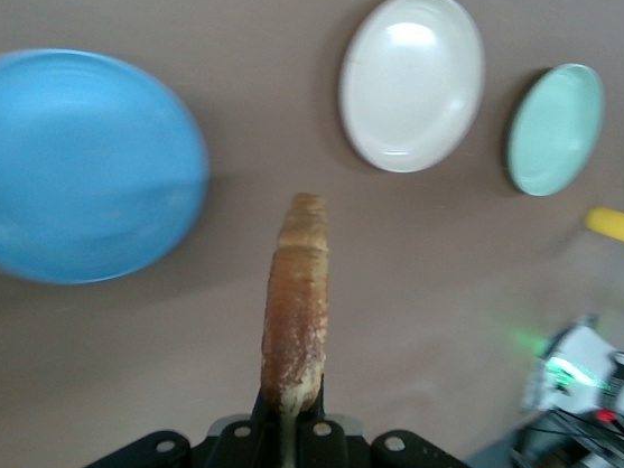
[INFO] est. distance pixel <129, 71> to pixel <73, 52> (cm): 4.2
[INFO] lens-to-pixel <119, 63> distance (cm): 35.5
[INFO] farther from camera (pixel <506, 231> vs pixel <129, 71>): pixel <506, 231>
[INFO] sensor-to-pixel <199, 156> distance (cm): 41.5
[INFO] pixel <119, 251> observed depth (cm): 42.2
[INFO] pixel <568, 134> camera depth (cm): 70.7
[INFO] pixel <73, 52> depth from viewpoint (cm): 33.7
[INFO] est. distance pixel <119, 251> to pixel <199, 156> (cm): 12.1
